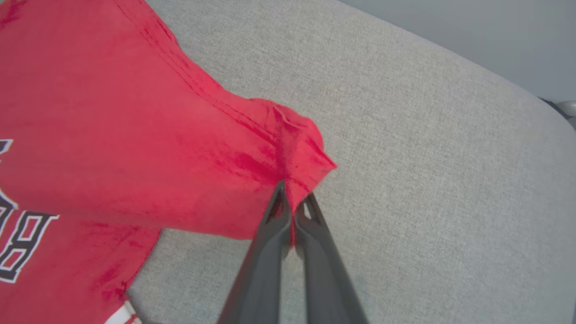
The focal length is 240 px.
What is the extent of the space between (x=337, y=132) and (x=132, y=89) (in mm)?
171

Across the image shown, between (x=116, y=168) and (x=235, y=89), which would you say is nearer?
(x=116, y=168)

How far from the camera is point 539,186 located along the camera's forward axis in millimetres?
238

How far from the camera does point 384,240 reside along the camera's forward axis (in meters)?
0.20

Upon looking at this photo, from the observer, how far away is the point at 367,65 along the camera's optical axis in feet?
0.78

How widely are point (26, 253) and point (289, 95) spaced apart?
0.23 meters

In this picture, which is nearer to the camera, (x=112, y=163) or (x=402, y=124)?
(x=112, y=163)

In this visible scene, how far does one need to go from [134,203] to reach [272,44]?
0.18 meters

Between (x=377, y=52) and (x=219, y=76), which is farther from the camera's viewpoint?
(x=377, y=52)

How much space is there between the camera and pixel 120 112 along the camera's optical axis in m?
0.18

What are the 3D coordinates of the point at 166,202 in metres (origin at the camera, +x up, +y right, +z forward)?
(-0.029, -0.086, 0.168)

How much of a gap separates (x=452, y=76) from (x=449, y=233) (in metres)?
0.16

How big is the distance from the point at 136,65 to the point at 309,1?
18.4cm

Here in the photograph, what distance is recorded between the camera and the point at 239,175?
0.18 meters

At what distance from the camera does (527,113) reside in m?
0.26

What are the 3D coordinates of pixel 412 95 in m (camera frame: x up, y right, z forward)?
(0.065, 0.121, 0.236)

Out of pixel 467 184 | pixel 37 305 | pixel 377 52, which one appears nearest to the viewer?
pixel 37 305

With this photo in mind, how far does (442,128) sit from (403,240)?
0.12 meters

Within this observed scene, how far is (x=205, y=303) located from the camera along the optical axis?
17.4 cm

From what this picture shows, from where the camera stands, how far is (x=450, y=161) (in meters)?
0.22

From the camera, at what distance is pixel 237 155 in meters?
0.18

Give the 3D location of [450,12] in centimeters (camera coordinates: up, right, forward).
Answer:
(23.3, 25.3, 36.9)

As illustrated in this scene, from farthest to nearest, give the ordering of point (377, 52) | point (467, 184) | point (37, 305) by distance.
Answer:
1. point (377, 52)
2. point (467, 184)
3. point (37, 305)
